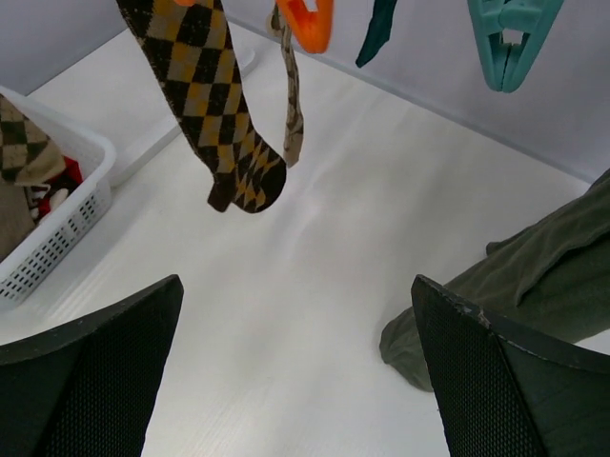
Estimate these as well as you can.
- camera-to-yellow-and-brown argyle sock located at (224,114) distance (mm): 298
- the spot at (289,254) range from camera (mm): 525
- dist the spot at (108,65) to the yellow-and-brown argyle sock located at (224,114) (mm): 548
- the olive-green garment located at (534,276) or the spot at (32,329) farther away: spot at (32,329)
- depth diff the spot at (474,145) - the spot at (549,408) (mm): 579
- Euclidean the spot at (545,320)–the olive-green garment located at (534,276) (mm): 26
